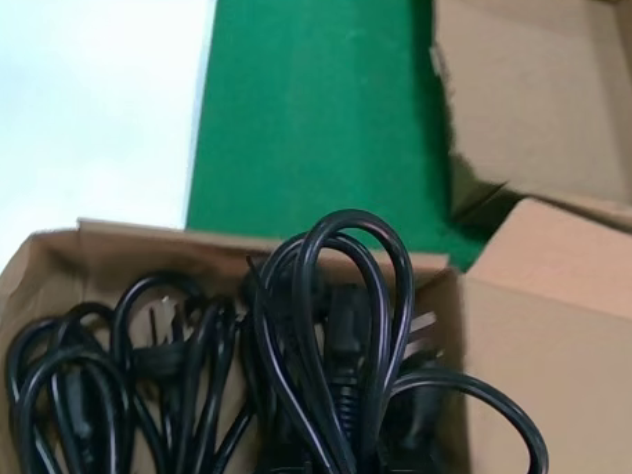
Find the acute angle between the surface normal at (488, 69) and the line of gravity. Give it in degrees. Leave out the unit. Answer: 1
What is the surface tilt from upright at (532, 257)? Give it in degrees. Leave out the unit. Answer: 61
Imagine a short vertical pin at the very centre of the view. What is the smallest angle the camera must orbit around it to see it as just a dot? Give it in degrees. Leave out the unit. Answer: 27
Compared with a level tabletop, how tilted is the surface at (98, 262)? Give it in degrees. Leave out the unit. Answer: 84
